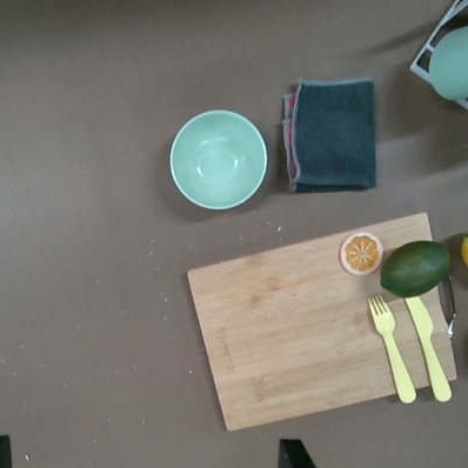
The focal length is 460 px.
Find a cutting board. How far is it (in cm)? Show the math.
Position in the image: (295, 347)
Edges: (306, 242), (347, 405)
Apparent size = sqrt((347 - 306)^2 + (405 - 242)^2) = 168 px
Real size ≈ 23.7 cm
Depth = focal length * real size / apparent size = 460 * 23.7 / 168 = 64.9 cm
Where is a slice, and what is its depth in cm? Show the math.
Position in the image: (360, 253)
Edges: (340, 253), (382, 253)
Apparent size = 382 - 340 = 42 px
Real size ≈ 5.6 cm
Depth = focal length * real size / apparent size = 460 * 5.6 / 42 = 61.3 cm
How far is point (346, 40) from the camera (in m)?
0.589
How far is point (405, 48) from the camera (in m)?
0.586
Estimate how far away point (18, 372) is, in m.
0.671
